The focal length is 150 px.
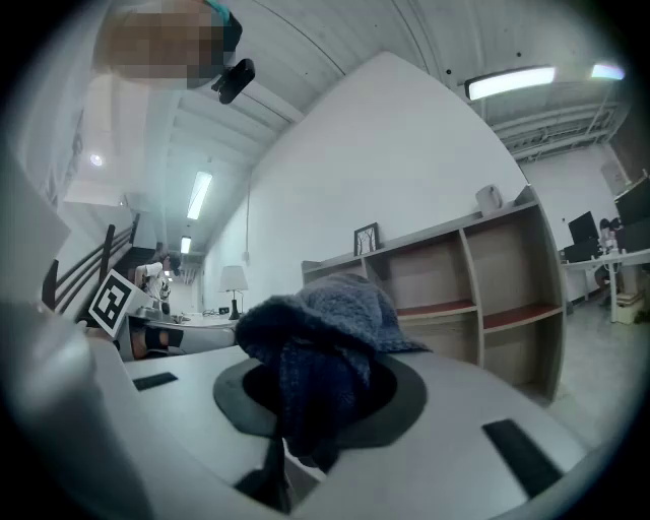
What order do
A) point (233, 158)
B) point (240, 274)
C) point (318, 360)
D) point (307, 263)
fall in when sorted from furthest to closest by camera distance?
1. point (233, 158)
2. point (240, 274)
3. point (307, 263)
4. point (318, 360)

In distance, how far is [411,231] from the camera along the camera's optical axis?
0.54 m

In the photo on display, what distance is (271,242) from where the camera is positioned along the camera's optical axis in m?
1.22

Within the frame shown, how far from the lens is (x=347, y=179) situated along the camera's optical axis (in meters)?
0.76

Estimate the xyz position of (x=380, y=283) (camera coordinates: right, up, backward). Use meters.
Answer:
(0.214, -0.102, -0.579)

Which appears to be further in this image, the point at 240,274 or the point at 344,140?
the point at 240,274

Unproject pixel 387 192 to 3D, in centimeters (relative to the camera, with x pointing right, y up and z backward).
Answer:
(26.9, 28.6, -61.4)

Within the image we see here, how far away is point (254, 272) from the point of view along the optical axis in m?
1.40

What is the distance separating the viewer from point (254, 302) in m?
1.35

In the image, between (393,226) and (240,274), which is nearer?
(393,226)

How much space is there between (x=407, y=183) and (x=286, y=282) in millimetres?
903

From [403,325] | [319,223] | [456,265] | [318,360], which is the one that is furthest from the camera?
[319,223]

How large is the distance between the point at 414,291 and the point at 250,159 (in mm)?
2236

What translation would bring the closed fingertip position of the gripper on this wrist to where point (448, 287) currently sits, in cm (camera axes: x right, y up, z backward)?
(42.3, -4.9, -33.0)

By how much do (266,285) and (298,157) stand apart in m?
1.08

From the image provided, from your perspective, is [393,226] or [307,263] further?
[307,263]

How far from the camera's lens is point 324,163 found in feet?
2.93

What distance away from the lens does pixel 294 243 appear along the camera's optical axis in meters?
1.01

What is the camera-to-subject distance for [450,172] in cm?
44.1

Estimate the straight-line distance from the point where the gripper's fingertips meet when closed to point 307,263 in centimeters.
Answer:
66.1

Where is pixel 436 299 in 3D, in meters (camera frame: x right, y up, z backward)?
(0.385, -0.144, -0.459)

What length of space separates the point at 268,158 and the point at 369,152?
1.33 metres

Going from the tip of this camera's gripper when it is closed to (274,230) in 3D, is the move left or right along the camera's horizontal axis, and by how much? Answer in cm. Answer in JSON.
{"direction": "left", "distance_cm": 40.7}

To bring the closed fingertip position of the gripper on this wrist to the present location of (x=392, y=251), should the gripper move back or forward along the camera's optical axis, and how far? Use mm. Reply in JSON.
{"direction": "forward", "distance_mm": 387}

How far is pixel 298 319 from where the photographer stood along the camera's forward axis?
0.07 meters

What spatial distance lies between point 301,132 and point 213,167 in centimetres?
135.5

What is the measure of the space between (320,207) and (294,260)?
0.38 m
